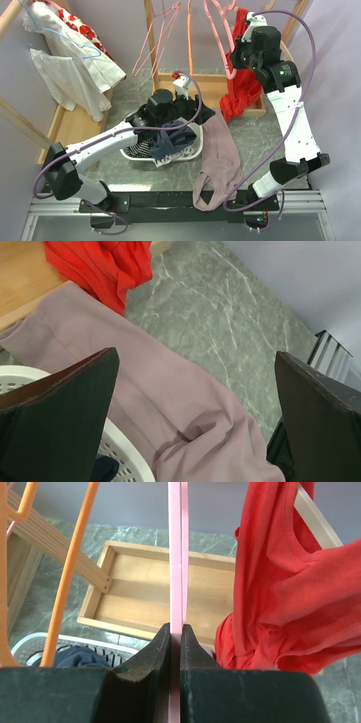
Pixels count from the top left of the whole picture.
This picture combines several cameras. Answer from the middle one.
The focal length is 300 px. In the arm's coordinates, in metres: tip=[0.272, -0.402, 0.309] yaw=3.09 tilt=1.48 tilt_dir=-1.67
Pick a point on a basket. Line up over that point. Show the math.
Basket: pixel (128, 472)
Where the gripper would land: (91, 449)
Gap right in the picture: about 0.032 m
Gap up in the picture: about -0.030 m
Picture right, in the arm's axes = (cos(yaw), sin(yaw)) = (cos(3.09), sin(3.09)) = (-0.999, 0.052)
Picture up, in the arm's axes = (-sin(yaw), cos(yaw)) = (-0.052, -0.999)
Move = gap right * picture right + gap up * picture up = 0.032 * (-0.999, 0.052) + (-0.030) * (-0.052, -0.999) = (-0.030, 0.032) m
New position = tip + move = (0.272, -0.402) + (-0.030, 0.032) = (0.242, -0.370) m
Distance to move = sqrt((-0.030)^2 + 0.032^2) = 0.044 m
Lined up before the move (within 0.02 m)? 0.044 >= 0.02, so no
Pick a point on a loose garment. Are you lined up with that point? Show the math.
Loose garment: pixel (193, 411)
Where the gripper would land: (91, 449)
Gap right in the picture: about 0.129 m
Gap up in the picture: about 0.063 m
Picture right, in the arm's axes = (cos(yaw), sin(yaw)) = (cos(3.09), sin(3.09)) = (-0.999, 0.052)
Picture up, in the arm's axes = (-sin(yaw), cos(yaw)) = (-0.052, -0.999)
Move = gap right * picture right + gap up * picture up = 0.129 * (-0.999, 0.052) + 0.063 * (-0.052, -0.999) = (-0.132, -0.056) m
New position = tip + move = (0.272, -0.402) + (-0.132, -0.056) = (0.140, -0.458) m
Distance to move = sqrt((-0.132)^2 + (-0.056)^2) = 0.143 m
Lined up (within 0.02 m)? 0.143 >= 0.02, so no
